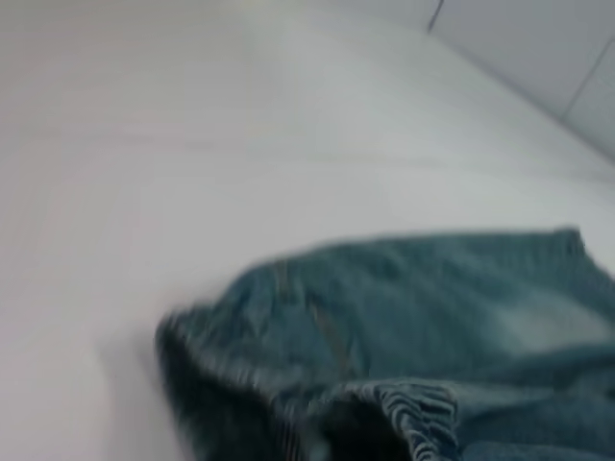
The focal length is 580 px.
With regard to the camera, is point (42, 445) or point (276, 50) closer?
point (42, 445)

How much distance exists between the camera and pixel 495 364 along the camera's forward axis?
15.65 inches

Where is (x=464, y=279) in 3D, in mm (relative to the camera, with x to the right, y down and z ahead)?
(134, 37, 480)

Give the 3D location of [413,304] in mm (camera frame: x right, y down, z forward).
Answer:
(81, 51, 423)

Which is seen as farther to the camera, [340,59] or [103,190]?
[340,59]

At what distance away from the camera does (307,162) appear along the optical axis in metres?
0.581

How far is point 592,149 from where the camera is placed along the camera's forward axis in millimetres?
1021

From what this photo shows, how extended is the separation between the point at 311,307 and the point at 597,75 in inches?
35.27

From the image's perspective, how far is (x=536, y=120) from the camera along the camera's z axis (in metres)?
1.048

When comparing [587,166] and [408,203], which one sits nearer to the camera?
[408,203]

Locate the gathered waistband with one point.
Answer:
[414, 407]

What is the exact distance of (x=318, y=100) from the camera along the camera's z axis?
736mm

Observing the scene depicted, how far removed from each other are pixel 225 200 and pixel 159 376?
0.192 meters

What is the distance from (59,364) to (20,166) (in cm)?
18.0

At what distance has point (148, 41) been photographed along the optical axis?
0.691 m

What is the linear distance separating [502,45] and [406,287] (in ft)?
3.014

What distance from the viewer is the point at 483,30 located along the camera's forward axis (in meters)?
1.220

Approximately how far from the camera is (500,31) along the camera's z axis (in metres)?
1.191
